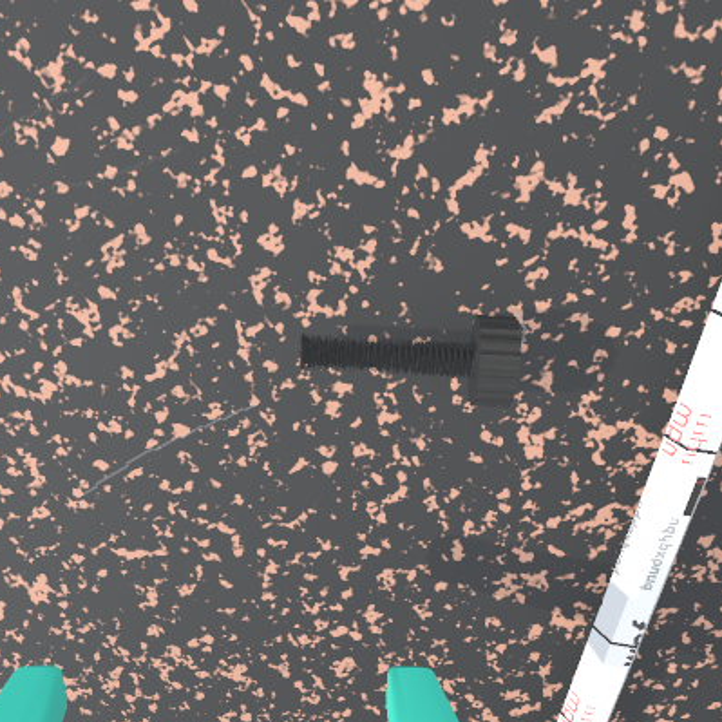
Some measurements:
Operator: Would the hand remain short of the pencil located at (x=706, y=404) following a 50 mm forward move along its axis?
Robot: No
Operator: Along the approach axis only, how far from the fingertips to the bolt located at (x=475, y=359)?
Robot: Approx. 3.0 cm
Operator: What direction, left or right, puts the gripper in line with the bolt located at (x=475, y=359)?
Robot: Right
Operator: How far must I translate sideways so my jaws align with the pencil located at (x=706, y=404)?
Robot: 6.1 cm right
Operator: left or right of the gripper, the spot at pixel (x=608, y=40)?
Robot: Right
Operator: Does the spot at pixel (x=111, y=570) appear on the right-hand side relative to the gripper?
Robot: No
